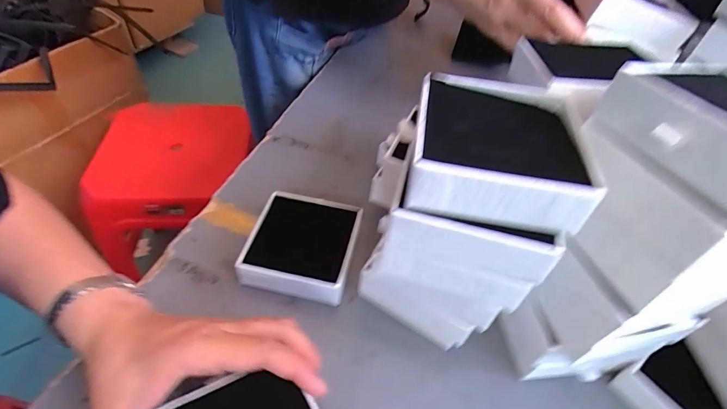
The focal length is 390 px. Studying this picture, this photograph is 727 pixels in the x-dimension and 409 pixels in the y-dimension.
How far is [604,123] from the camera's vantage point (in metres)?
0.21

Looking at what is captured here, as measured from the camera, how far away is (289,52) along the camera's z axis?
57.7 centimetres

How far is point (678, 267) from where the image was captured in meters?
0.18

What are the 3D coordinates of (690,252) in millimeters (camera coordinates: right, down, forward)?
(145, 21, 175)

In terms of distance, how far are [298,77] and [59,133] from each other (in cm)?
67.4

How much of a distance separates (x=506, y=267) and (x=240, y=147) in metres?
0.66

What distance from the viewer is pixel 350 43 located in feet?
2.12

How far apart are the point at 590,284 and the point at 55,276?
0.35m

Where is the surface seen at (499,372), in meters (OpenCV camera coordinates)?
(0.109, 0.134, 0.314)

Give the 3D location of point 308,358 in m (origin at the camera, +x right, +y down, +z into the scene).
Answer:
(-0.032, 0.091, 0.233)

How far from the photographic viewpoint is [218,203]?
406 mm

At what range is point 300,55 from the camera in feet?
1.93

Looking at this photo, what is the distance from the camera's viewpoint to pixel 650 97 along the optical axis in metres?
0.19

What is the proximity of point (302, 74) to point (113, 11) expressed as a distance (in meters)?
0.74

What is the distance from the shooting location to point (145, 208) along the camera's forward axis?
74.8 centimetres

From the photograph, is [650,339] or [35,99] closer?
[650,339]

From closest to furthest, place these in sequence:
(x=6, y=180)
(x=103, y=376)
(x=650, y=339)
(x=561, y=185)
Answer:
(x=561, y=185) < (x=103, y=376) < (x=650, y=339) < (x=6, y=180)

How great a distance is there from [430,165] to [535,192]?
51 millimetres

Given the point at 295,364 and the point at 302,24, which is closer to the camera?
the point at 295,364

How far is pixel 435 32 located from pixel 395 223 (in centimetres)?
57.0

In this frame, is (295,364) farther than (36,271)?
No

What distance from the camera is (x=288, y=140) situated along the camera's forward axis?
48.4 centimetres

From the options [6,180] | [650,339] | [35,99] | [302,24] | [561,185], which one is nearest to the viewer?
[561,185]
